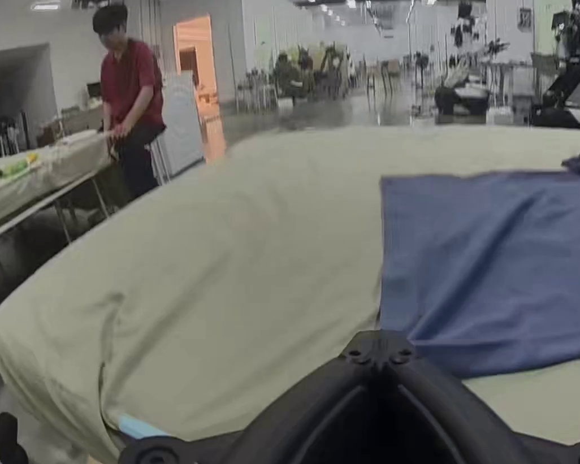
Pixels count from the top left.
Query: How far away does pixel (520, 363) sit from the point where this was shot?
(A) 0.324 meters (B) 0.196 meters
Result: (B)
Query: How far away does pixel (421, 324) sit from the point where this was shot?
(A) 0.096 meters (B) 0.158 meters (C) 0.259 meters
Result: (C)
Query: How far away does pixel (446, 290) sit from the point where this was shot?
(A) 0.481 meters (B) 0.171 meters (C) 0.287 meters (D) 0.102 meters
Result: (C)
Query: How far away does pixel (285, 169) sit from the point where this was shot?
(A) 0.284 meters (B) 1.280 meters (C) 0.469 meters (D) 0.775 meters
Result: (D)
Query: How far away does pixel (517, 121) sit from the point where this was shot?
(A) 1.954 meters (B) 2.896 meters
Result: (B)
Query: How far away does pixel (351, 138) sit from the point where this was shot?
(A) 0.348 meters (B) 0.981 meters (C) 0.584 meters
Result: (B)
